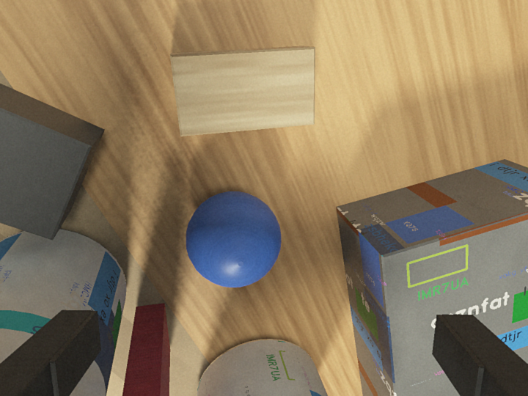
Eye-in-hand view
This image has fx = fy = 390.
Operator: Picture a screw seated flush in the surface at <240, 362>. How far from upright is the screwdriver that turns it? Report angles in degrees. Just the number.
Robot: 90
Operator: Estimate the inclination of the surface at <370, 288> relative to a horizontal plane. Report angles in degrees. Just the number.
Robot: 90
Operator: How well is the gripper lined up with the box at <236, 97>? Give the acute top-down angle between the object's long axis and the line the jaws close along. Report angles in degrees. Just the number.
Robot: 3
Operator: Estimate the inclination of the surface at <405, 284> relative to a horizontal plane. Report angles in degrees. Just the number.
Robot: 0
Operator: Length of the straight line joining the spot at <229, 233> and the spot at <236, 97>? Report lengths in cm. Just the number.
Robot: 5
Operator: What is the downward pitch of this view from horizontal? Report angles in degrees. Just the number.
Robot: 65
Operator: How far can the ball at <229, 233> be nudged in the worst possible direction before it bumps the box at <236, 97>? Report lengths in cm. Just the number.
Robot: 3
